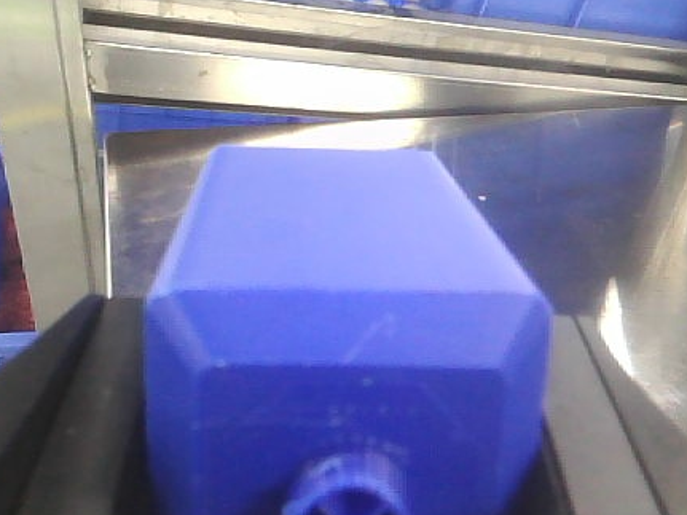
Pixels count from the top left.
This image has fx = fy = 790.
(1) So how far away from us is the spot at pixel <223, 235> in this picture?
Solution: 9.7 cm.
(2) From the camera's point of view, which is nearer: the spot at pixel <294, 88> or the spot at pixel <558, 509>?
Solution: The spot at pixel <558, 509>.
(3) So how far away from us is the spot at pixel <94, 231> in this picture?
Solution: 61.9 cm.
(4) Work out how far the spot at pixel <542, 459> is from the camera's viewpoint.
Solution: 8.8 cm.
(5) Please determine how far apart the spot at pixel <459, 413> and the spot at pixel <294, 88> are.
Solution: 53.9 cm.
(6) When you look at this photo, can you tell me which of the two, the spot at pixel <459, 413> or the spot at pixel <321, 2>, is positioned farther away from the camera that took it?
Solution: The spot at pixel <321, 2>.
